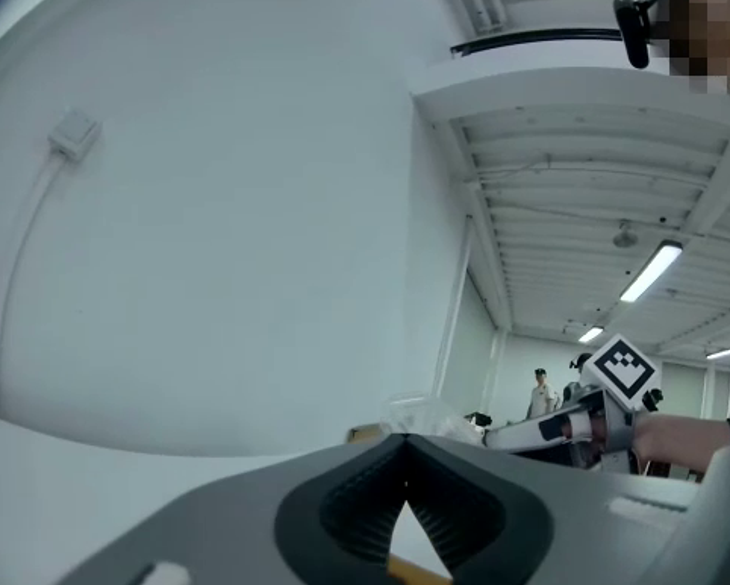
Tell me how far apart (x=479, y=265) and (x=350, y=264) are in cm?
227.4

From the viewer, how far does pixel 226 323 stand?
53.3 centimetres

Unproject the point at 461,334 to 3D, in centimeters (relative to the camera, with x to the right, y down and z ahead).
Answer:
(116.5, 49.8, 257.8)

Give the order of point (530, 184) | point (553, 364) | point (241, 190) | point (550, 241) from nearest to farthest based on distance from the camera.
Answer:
point (241, 190)
point (530, 184)
point (550, 241)
point (553, 364)

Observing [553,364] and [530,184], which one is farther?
[553,364]

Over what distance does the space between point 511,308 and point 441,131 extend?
150.44 inches

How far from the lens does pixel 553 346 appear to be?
3.624 m

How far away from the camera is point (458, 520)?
2.12 inches

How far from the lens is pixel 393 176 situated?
1016mm

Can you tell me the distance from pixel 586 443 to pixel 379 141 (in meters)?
1.140

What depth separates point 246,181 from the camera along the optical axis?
55.0 cm

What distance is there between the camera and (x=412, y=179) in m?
1.147

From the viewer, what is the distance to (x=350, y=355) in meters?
0.869

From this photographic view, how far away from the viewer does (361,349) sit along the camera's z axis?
3.013ft

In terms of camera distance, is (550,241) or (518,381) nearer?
(550,241)

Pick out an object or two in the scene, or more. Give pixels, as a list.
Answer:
- clear lid (412, 416)

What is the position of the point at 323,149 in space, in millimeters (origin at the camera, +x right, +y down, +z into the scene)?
(-148, -475, 716)

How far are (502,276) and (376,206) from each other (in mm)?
2722
